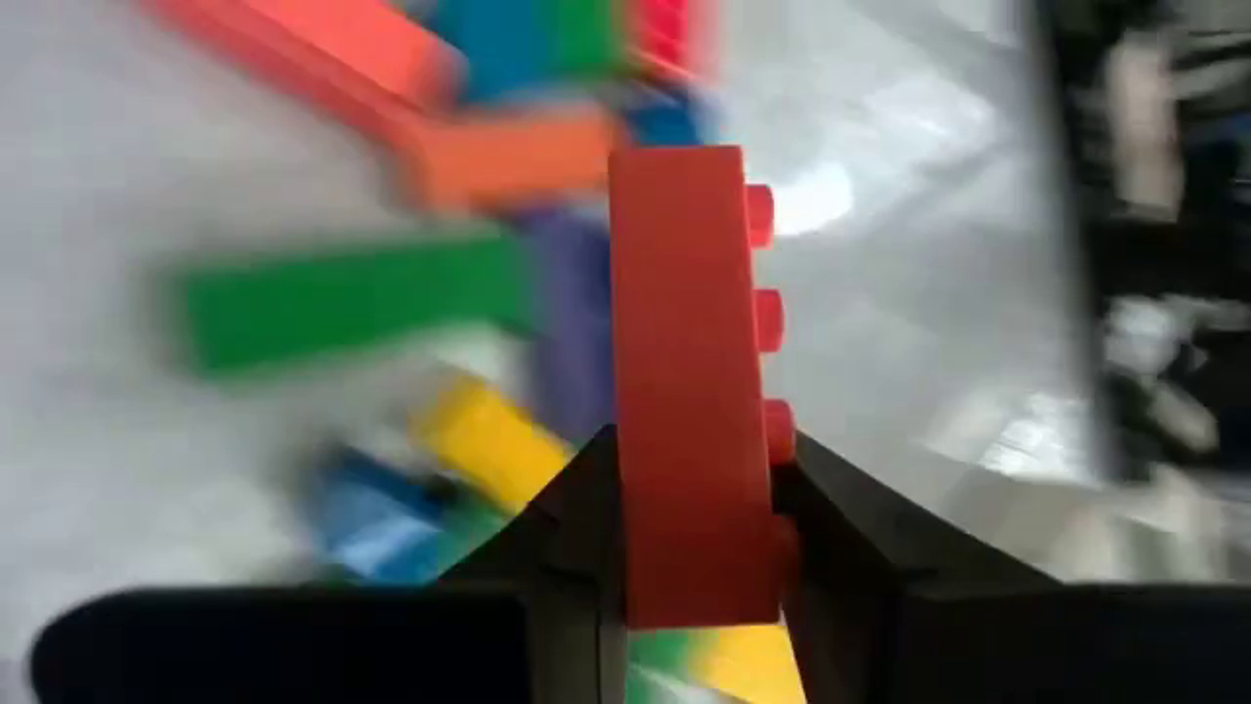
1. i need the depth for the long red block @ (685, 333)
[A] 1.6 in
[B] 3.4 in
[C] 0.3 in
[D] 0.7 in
B
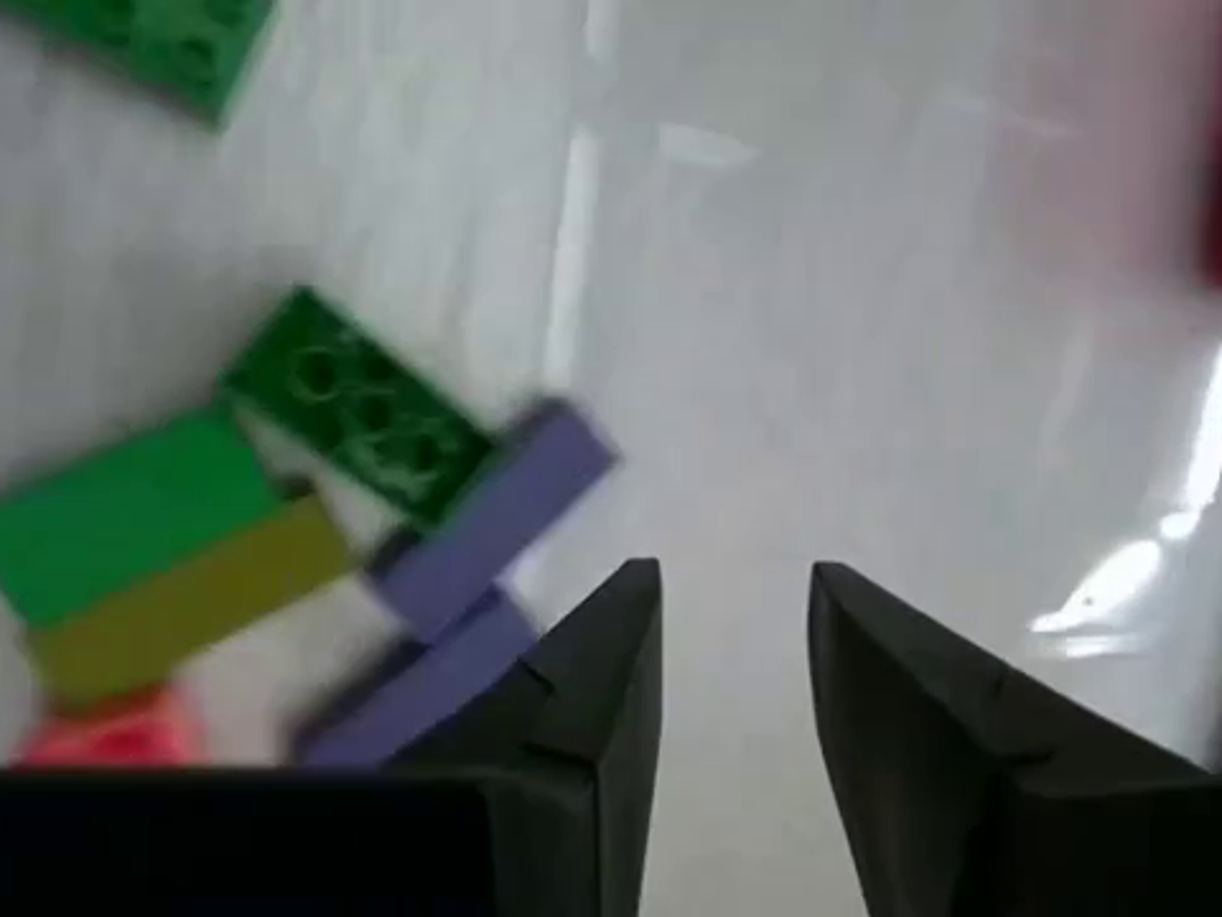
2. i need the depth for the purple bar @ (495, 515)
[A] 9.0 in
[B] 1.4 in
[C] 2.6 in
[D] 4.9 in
A
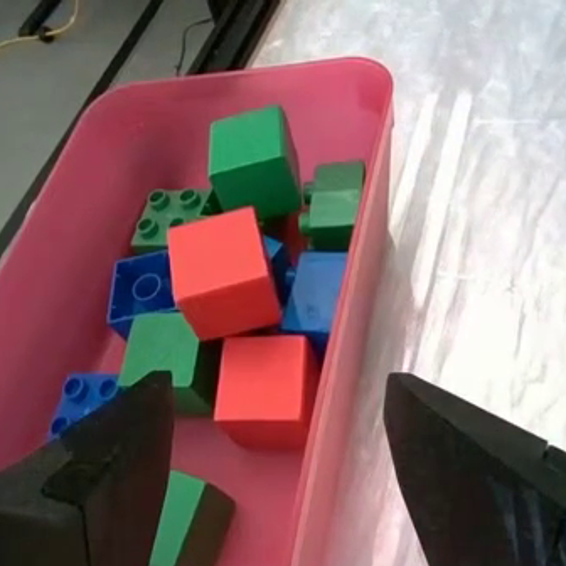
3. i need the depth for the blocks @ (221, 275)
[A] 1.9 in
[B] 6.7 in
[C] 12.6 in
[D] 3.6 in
B
